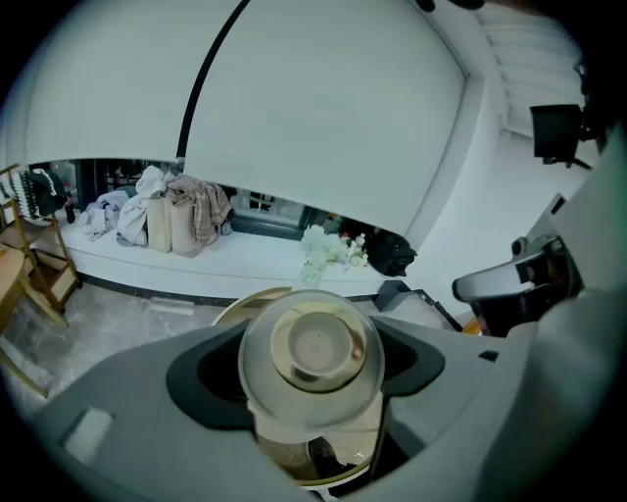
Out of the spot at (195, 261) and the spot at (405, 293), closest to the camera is the spot at (195, 261).
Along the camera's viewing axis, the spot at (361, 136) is 72.1 cm out.
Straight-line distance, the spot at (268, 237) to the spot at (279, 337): 94.6 cm.
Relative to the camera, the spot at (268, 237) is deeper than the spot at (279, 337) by 90.0 cm.
